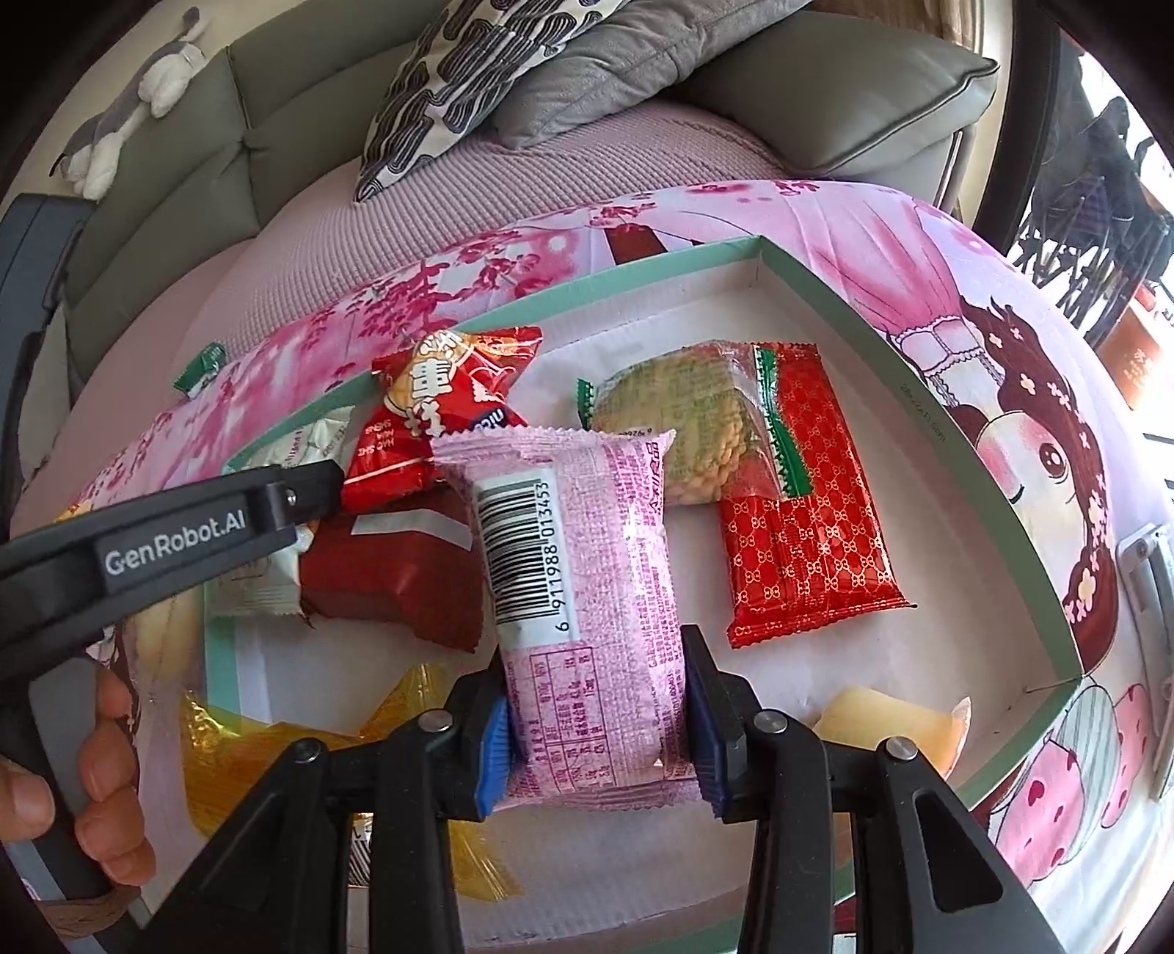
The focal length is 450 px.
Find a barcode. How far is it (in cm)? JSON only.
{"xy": [519, 521], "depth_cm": 9.6}
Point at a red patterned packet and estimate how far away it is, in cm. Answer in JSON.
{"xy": [808, 561], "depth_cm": 12.4}
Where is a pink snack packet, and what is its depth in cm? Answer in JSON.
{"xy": [564, 508], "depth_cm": 9.6}
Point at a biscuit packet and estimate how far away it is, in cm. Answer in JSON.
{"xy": [711, 392], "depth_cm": 13.4}
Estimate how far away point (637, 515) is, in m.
0.10
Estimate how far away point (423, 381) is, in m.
0.13
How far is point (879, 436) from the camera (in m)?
0.15
